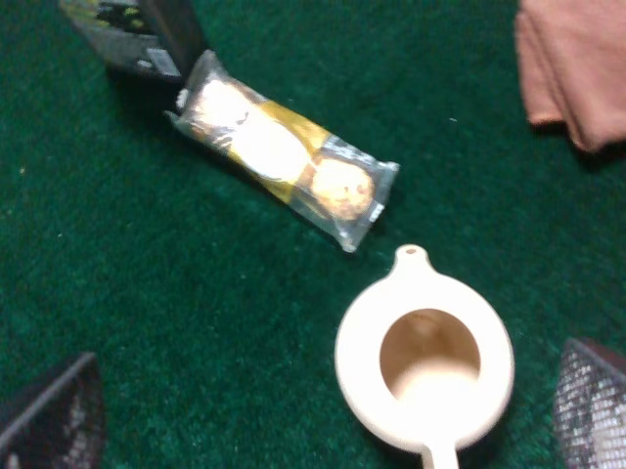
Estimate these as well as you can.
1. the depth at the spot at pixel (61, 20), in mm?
I'd estimate 387 millimetres.
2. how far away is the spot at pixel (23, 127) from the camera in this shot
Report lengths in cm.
It's 37.4 centimetres away.
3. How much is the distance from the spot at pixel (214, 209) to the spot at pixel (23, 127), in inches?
It comes to 5.2 inches.
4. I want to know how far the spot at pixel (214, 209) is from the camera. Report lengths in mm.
It's about 358 millimetres away.
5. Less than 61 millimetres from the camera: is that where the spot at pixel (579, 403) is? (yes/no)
No.
